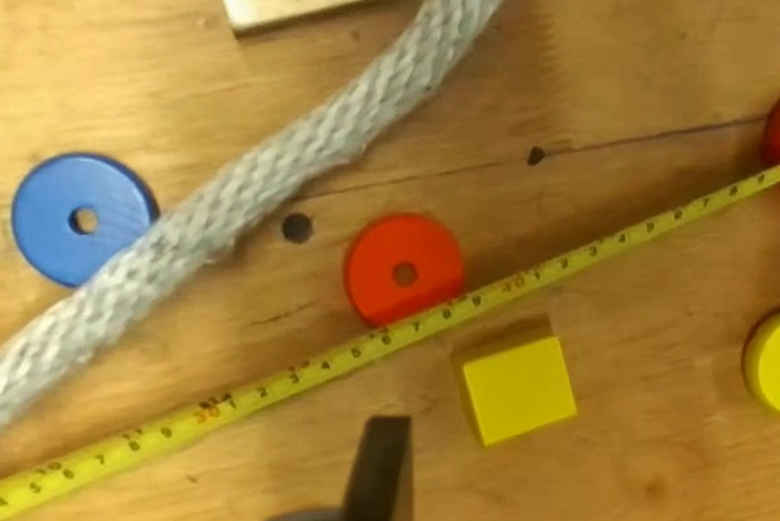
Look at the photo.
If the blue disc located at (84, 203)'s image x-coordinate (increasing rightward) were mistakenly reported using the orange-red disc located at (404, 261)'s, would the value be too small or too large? Too large
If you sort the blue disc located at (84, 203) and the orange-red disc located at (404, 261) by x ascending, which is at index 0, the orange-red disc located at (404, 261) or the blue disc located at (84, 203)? The blue disc
